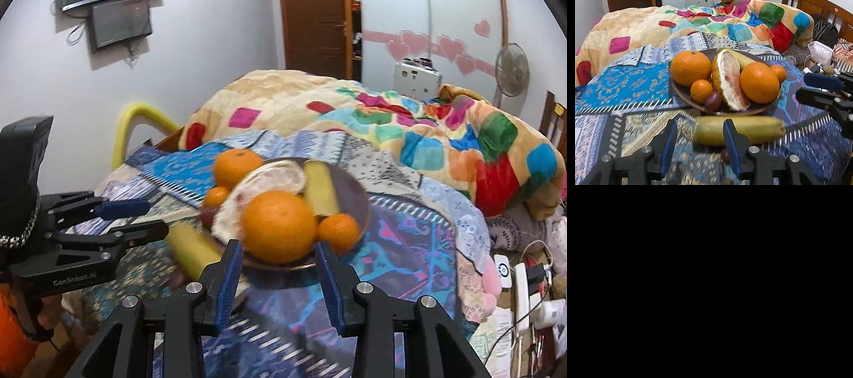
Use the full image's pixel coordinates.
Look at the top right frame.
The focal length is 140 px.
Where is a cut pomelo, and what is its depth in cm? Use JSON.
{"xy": [728, 79], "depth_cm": 19.1}
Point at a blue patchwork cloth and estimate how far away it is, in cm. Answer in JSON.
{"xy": [627, 86], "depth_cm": 24.8}
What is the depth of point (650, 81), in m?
0.26
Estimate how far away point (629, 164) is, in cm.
6.4
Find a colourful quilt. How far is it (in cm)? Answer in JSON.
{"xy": [723, 18], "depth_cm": 67.9}
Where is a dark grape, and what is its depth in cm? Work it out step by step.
Location: (713, 100)
Opposite edges: (707, 110), (719, 93)
Size in pixels = sqrt((719 - 707)**2 + (110 - 93)**2) = 21 px
True size ~ 2.7 cm
Depth = focal length * true size / size in pixels = 140 * 2.7 / 21 = 18.0 cm
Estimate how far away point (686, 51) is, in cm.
21.8
